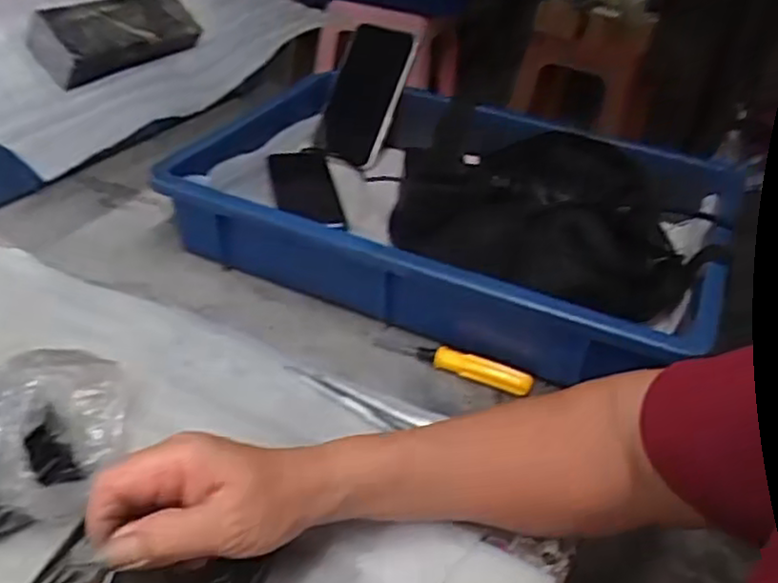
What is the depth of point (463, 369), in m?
0.500
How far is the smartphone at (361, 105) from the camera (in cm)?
71.8
